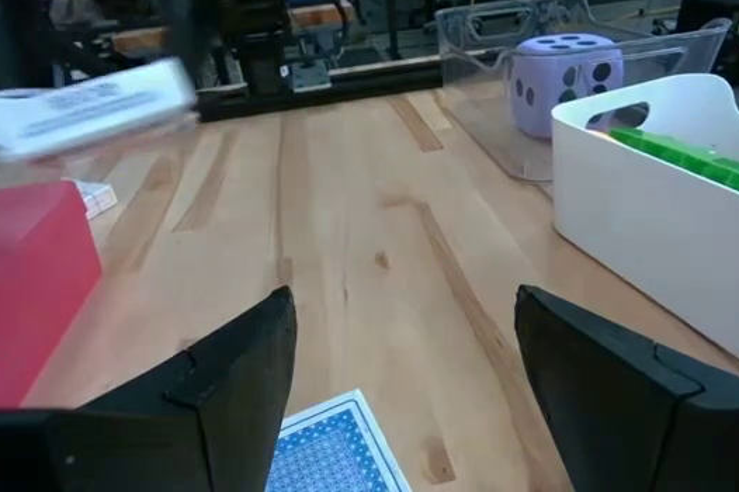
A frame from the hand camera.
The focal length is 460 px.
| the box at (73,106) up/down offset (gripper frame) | 43 millimeters up |
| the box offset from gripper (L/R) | 117 millimeters to the left |
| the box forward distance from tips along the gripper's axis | 72 millimeters |
